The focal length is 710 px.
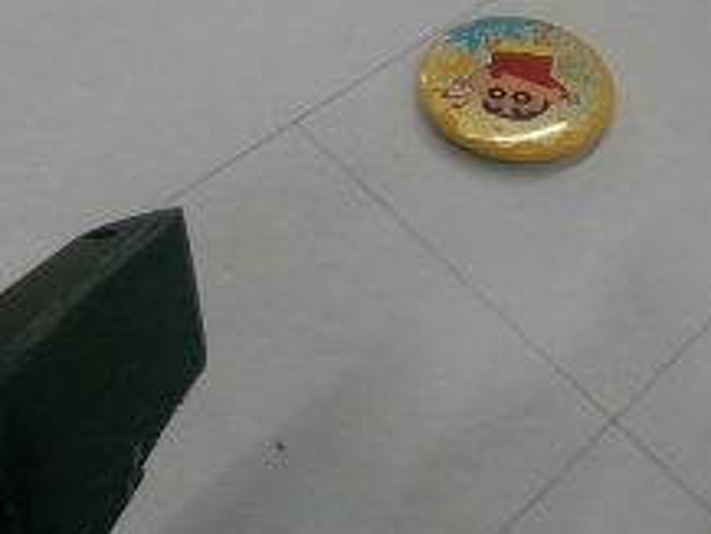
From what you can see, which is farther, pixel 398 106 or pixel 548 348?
pixel 398 106

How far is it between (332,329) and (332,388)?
0.012 metres

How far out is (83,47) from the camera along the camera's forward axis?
178 mm

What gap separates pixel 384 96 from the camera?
16.5 centimetres

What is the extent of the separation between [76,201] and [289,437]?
2.70 inches

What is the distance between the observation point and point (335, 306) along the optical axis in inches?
5.44

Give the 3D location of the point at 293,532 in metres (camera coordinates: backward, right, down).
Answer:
(-0.117, -0.010, 0.044)

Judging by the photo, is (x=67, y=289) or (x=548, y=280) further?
(x=548, y=280)

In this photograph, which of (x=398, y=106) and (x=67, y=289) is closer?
(x=67, y=289)

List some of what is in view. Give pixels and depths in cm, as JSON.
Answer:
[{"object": "badge", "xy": [512, 86], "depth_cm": 15.4}]

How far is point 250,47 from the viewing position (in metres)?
0.175

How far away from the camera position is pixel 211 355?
13.4 centimetres

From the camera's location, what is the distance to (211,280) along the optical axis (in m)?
0.143

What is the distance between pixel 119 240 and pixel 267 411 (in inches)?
2.33

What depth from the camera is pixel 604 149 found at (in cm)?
15.3

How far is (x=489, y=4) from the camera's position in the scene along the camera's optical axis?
178 millimetres

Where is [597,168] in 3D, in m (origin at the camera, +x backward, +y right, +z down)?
(-0.150, 0.053, -0.021)
